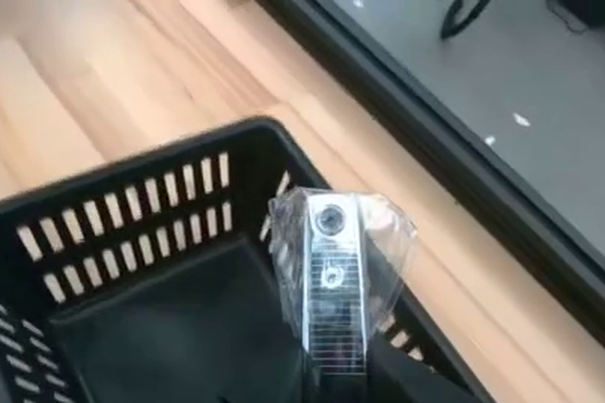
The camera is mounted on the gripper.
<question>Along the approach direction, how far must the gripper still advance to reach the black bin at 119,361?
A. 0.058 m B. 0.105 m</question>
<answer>A. 0.058 m</answer>
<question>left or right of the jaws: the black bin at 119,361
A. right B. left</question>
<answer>B. left</answer>
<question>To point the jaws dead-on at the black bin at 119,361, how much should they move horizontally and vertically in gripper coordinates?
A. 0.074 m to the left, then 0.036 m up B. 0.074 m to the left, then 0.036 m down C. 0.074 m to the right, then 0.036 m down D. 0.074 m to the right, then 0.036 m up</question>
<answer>B. 0.074 m to the left, then 0.036 m down</answer>
